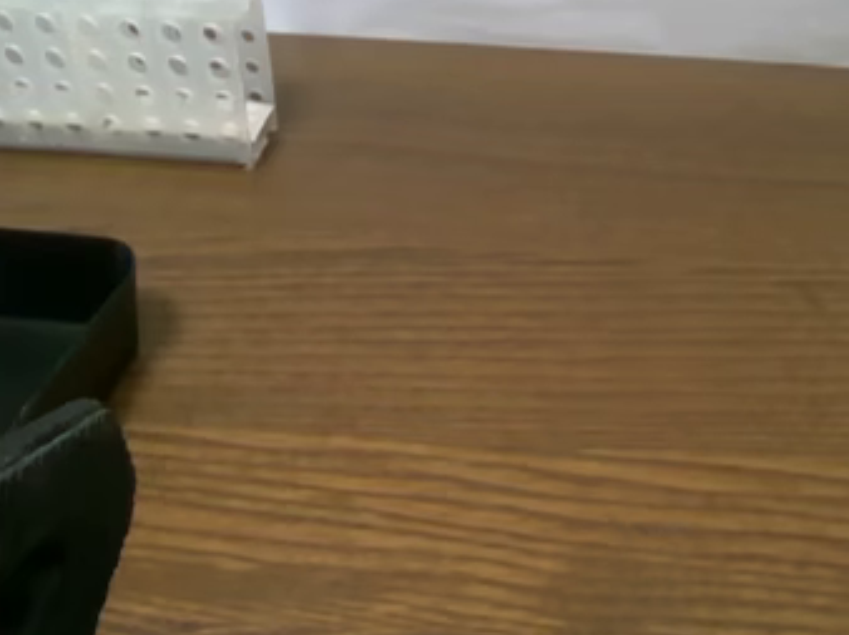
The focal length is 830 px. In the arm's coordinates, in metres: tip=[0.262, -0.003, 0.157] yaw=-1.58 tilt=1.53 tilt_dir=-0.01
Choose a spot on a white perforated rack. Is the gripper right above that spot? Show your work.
White perforated rack: at (79, 58)
Spot straight below the gripper: below the picture
Offset right in the picture ≈ -0.240 m
Offset up in the picture ≈ 0.344 m
Picture right, in the arm's axes = (cos(yaw), sin(yaw)) = (cos(-1.58), sin(-1.58)) = (-0.009, -1.000)
Picture up, in the arm's axes = (-sin(yaw), cos(yaw)) = (1.000, -0.009)
Move = offset right * picture right + offset up * picture up = -0.240 * (-0.009, -1.000) + 0.344 * (1.000, -0.009) = (0.346, 0.237) m
Goal = tip + move = (0.262, -0.003) + (0.346, 0.237) = (0.608, 0.234) m
Length of the move = sqrt(0.346^2 + 0.237^2) = 0.419 m
Lined up (within 0.02 m)? 0.419 >= 0.02, so no
